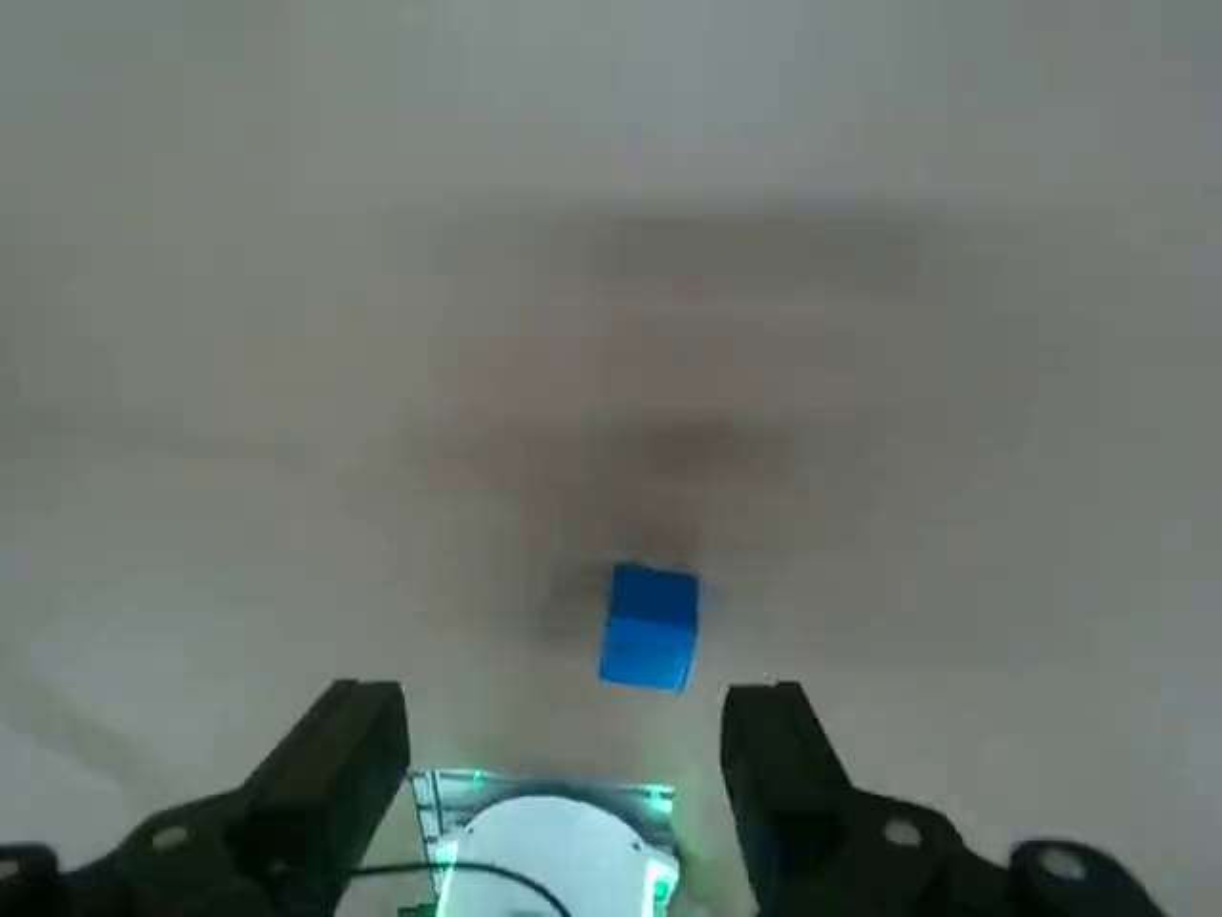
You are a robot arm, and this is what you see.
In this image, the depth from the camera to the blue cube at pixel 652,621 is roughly 39.1 centimetres.
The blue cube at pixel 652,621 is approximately 4.7 centimetres in width.
